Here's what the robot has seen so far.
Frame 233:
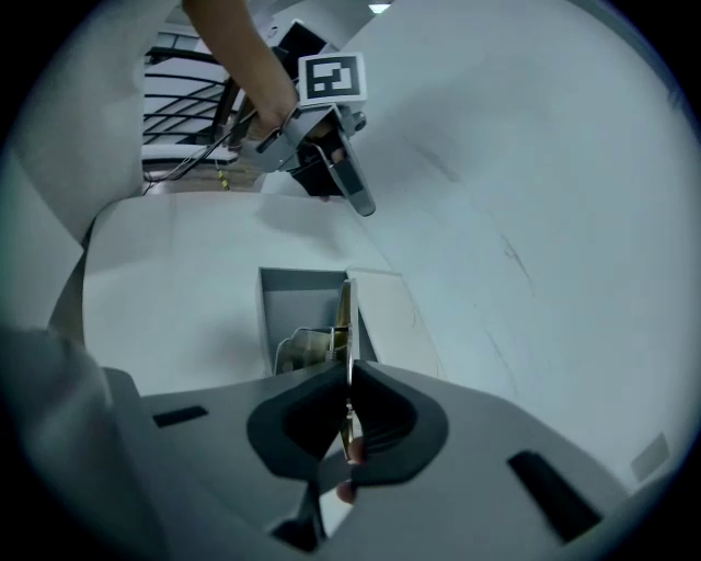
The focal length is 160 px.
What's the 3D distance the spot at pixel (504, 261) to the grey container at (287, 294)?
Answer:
~46.7 centimetres
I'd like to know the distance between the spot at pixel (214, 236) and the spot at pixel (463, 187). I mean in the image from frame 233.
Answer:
~52.3 centimetres
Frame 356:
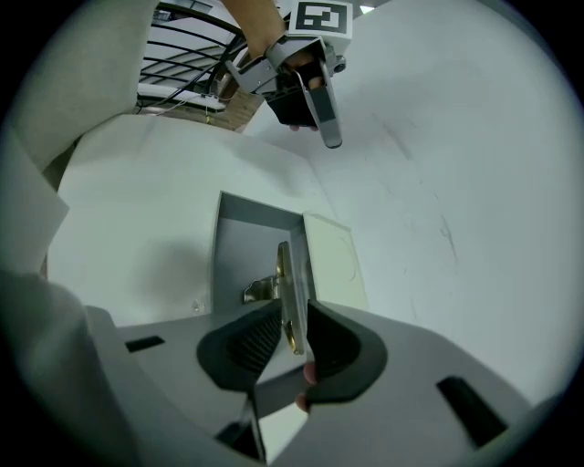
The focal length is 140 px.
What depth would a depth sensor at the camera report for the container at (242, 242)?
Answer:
~18.6 centimetres
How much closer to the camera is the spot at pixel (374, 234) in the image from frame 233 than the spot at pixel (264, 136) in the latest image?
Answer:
14.3 centimetres
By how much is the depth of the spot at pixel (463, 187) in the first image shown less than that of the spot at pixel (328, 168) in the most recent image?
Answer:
12.5 centimetres
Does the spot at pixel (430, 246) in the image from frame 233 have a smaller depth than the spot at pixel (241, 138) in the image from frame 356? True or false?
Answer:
False
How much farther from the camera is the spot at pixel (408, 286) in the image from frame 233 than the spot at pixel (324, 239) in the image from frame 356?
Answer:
25.8 centimetres
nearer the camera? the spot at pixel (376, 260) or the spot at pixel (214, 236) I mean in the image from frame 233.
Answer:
The spot at pixel (214, 236)
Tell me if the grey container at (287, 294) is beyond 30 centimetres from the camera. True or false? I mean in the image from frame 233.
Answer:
False
